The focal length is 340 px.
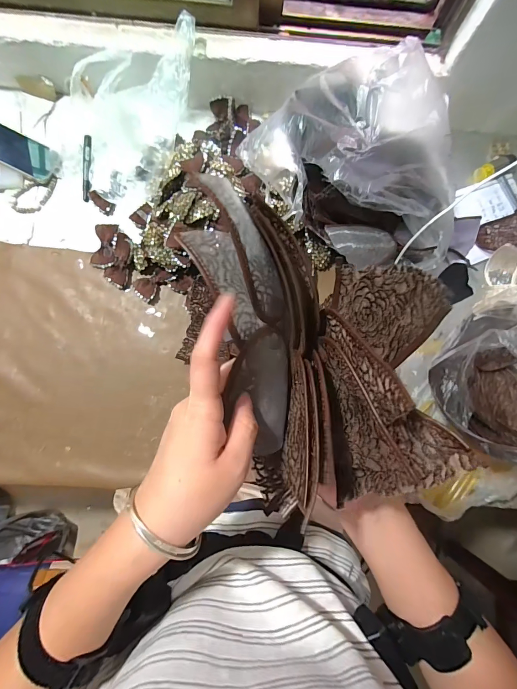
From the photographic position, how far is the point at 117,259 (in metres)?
0.662

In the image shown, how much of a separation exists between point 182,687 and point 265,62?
85.0 centimetres

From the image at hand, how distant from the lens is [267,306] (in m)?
0.265

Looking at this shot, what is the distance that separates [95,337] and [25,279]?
6.99 inches

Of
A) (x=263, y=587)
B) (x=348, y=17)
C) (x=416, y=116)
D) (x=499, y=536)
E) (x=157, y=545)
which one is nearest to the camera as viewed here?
(x=157, y=545)

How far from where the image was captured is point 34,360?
2.116ft

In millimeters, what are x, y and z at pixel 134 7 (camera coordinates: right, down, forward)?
(-220, -598, 597)

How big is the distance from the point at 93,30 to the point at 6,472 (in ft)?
2.698

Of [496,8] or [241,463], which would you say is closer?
[241,463]

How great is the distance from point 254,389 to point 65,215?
641 millimetres

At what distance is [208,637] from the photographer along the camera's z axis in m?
0.246

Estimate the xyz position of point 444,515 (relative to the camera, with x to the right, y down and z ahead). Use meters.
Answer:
(0.343, 0.316, 0.621)

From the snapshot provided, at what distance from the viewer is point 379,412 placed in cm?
23.5

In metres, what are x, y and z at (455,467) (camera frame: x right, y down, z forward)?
(0.122, 0.076, 0.209)

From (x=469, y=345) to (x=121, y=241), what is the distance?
0.655 metres

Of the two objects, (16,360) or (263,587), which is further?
(16,360)

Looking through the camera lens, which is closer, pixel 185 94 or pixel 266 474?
pixel 266 474

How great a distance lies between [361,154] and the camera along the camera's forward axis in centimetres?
45.8

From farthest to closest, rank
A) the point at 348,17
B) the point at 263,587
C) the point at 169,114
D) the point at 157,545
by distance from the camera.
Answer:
the point at 348,17 > the point at 169,114 > the point at 263,587 > the point at 157,545

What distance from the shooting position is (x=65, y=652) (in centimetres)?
22.5

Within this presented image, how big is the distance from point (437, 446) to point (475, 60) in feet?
2.417

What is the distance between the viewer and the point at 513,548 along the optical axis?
1.321m

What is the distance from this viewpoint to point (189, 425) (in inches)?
8.65
